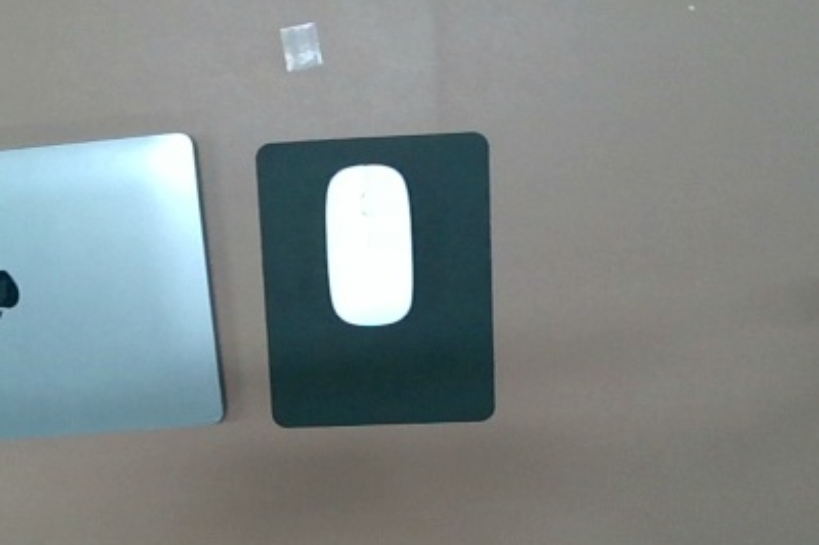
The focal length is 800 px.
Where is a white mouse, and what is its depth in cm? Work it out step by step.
Position in the image: (369, 220)
Edge pixels: (369, 164), (369, 324)
Span in pixels = 324 - 164 = 160 px
True span ~ 11.4 cm
Distance from the camera = focal length * true span / span in pixels = 800 * 11.4 / 160 = 57.0 cm
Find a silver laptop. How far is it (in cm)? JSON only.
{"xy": [15, 291], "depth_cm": 57.4}
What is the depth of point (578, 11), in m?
0.54
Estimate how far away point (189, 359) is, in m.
0.57
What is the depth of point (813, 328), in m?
0.56
